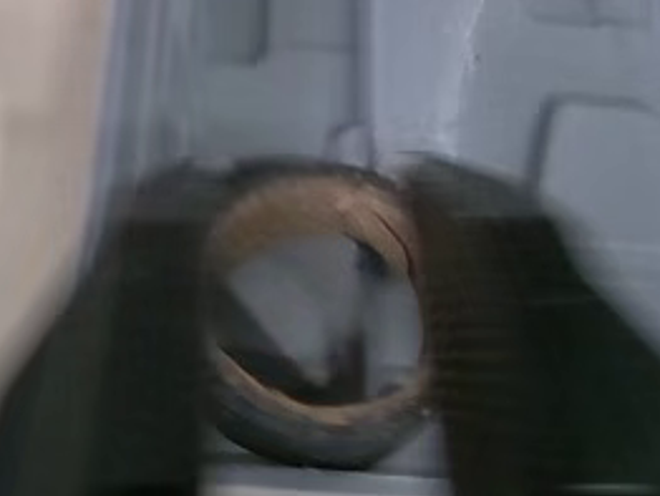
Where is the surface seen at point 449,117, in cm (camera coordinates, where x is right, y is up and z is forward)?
(1.9, 2.2, 16.3)

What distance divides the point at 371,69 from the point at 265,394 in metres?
0.062

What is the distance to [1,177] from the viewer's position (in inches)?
6.18

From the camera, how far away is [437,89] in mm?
165

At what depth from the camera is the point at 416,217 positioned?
0.302 ft

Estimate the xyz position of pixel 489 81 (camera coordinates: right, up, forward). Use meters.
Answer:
(0.027, 0.029, 0.175)

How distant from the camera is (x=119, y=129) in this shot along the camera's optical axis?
14.6 cm

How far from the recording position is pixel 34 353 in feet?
0.228

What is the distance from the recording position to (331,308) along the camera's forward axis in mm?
153

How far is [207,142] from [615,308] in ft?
0.312

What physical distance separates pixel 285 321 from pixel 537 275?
77 millimetres

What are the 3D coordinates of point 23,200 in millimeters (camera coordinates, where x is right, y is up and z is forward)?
(-49, 8, 157)

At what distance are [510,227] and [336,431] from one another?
5.0cm

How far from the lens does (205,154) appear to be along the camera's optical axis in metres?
0.158

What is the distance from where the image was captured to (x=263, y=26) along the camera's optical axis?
16.7cm

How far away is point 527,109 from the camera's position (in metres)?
0.175

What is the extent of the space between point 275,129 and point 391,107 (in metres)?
0.019
